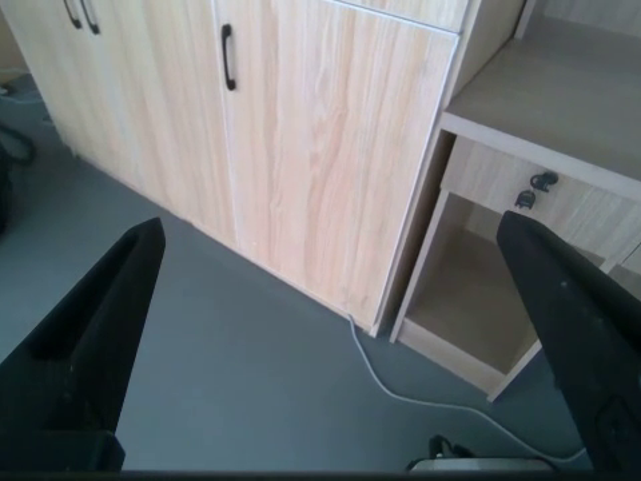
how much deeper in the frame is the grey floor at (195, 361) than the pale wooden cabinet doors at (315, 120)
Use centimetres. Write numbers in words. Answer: twenty-five centimetres
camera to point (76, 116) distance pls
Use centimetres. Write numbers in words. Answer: one hundred nineteen centimetres
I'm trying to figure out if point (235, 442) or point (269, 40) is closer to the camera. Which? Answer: point (269, 40)
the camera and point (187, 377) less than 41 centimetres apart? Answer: no
